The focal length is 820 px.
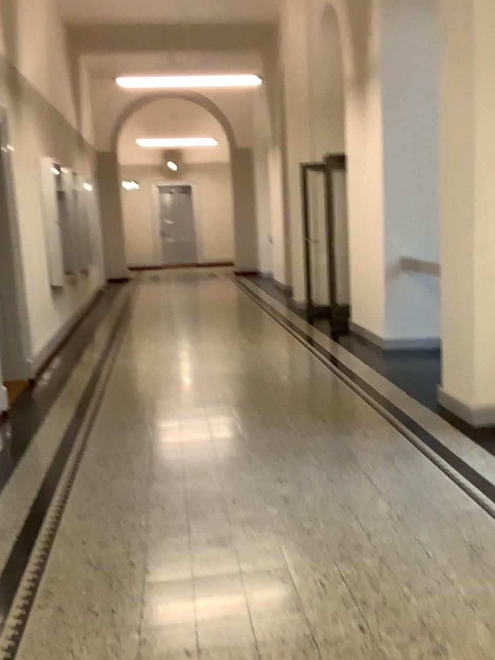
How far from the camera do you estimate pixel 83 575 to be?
11.3 feet

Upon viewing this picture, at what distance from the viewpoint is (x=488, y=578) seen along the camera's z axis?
316 cm

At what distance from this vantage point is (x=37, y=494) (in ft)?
14.8

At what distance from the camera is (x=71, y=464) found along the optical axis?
5.02 metres

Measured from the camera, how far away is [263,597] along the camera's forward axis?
10.3 feet

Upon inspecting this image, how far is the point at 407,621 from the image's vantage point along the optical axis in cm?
288

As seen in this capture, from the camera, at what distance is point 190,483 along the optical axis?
4545 millimetres

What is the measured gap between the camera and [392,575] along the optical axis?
3266mm

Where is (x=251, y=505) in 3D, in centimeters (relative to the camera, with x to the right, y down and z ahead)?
(2, 90, 414)

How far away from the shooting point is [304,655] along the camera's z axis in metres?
2.70
